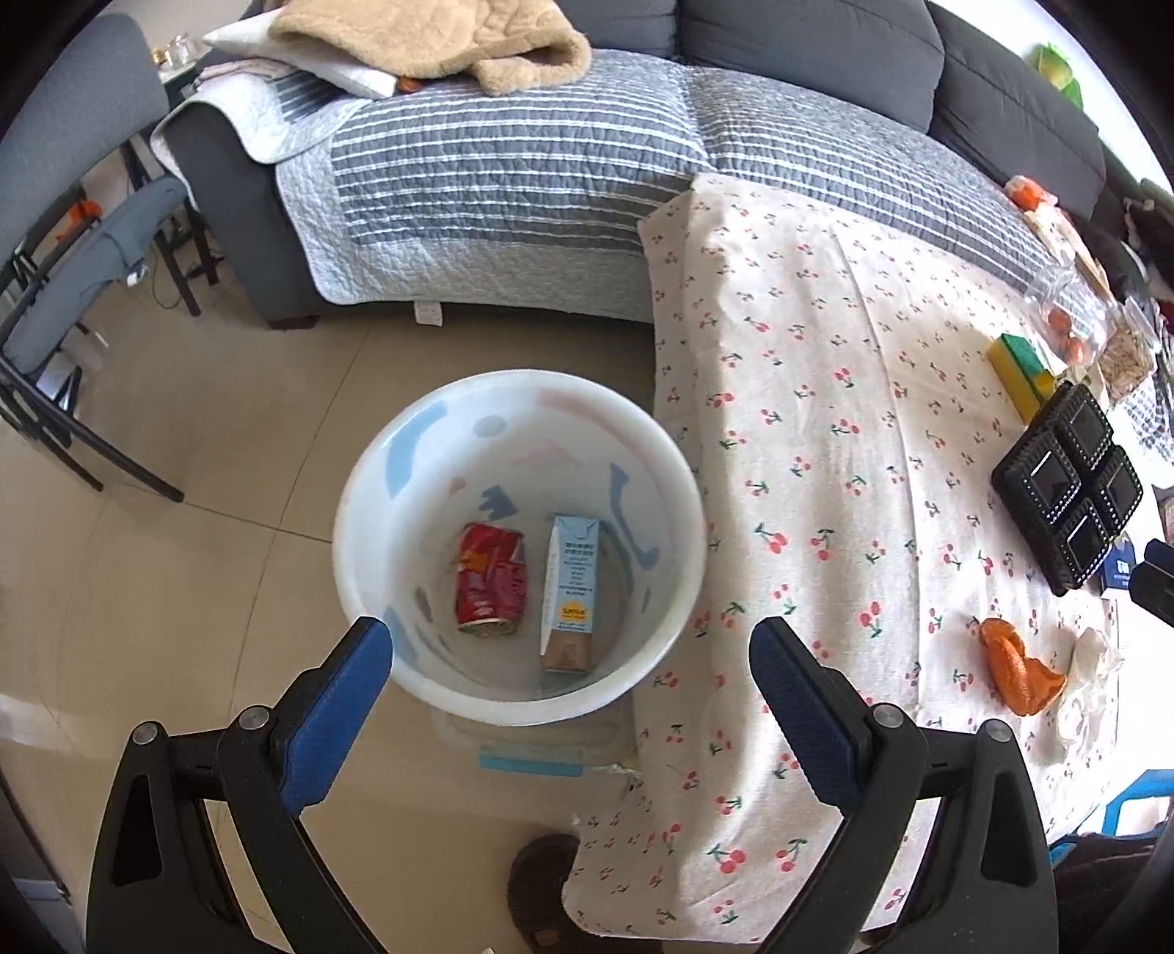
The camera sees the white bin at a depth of 22.2 cm.
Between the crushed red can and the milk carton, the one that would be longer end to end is the milk carton.
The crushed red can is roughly 5.5 cm across.
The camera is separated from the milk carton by 31.3 cm.
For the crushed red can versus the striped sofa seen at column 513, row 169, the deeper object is the striped sofa.
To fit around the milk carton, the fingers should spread 3.7 cm.
